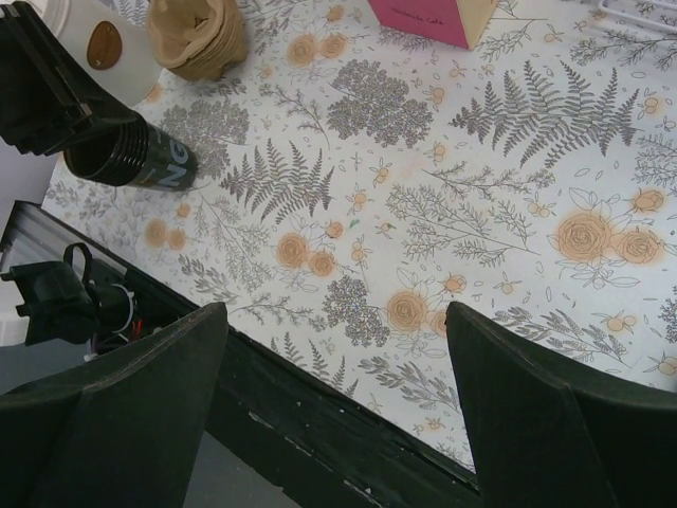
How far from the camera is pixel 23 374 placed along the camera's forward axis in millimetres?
665

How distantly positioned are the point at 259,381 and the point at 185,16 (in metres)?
0.45

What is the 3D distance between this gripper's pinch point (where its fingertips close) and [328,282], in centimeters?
30.6

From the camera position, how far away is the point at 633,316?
13.43 inches

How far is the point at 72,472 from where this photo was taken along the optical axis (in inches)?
2.54

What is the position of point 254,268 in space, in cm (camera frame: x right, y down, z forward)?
(-10.0, 1.1, 49.4)

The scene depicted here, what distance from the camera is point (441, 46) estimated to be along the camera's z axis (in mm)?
424

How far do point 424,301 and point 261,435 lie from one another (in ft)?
0.80

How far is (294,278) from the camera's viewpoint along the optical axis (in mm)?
472

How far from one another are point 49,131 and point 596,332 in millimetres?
492

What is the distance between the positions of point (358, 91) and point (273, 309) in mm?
262

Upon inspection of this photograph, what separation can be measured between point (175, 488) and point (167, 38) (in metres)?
0.53

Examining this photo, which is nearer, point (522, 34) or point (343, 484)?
point (522, 34)

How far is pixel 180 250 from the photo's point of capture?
0.54 m

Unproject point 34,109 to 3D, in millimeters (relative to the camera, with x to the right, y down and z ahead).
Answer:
(-247, -121, 333)

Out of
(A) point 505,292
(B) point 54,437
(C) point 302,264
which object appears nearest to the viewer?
(B) point 54,437

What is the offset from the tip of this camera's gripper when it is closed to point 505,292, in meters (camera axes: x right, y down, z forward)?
(0.155, 0.012, 0.233)

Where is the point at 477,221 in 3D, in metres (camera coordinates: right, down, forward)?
(0.133, -0.035, 0.397)

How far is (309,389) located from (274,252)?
160 millimetres

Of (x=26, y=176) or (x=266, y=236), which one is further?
(x=26, y=176)

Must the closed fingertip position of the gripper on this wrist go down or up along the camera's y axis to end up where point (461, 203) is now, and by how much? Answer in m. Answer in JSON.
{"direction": "up", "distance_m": 0.073}

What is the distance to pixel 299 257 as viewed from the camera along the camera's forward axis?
471mm

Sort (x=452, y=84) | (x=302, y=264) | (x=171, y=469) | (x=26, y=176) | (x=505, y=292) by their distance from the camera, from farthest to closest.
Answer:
(x=26, y=176) > (x=302, y=264) > (x=452, y=84) > (x=505, y=292) > (x=171, y=469)

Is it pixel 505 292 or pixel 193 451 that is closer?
pixel 193 451

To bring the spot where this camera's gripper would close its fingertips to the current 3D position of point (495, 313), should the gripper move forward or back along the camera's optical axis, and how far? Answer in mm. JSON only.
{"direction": "forward", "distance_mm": 235}

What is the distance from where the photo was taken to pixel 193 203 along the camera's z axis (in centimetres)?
54.0

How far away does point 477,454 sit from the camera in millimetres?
115
